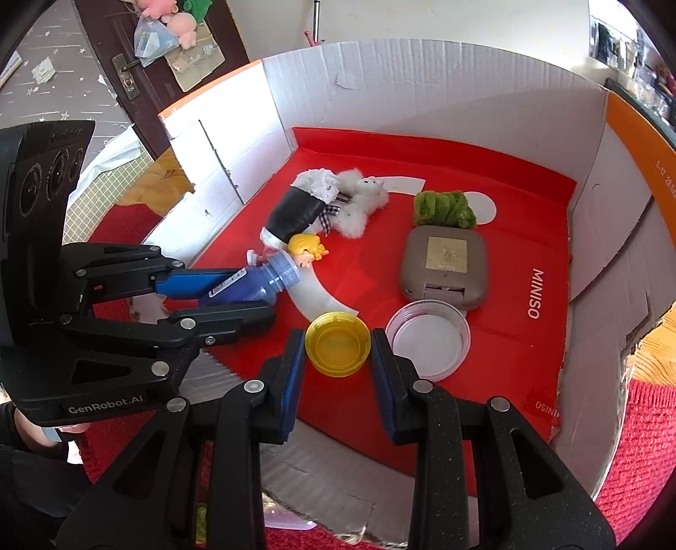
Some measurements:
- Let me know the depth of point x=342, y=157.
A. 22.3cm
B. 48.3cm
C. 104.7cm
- A
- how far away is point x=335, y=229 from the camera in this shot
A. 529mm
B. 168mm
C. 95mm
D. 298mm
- B
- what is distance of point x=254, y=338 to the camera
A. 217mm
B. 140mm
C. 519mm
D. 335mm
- B
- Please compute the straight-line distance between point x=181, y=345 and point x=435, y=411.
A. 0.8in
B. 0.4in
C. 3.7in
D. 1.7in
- C
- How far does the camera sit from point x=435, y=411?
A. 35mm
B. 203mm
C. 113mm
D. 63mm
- D
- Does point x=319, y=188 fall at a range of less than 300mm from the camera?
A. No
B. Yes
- B
